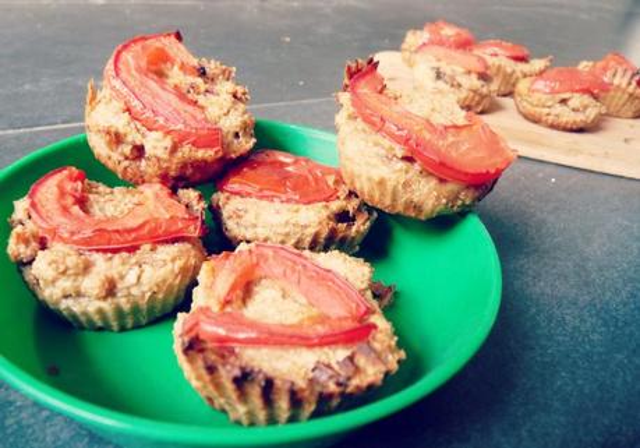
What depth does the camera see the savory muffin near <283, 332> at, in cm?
about 30.2 cm
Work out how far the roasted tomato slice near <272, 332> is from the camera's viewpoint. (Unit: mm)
about 301 mm
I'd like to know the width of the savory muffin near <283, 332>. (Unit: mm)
about 68 mm
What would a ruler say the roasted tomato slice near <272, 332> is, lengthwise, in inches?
about 2.3 in
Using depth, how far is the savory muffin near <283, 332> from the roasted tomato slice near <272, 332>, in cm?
about 0.4 cm
